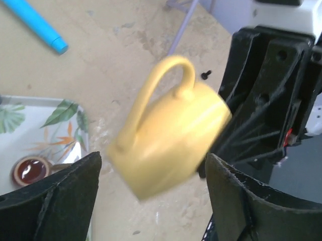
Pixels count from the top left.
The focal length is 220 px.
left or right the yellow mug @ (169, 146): Right.
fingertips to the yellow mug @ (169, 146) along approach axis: 2.1 cm.
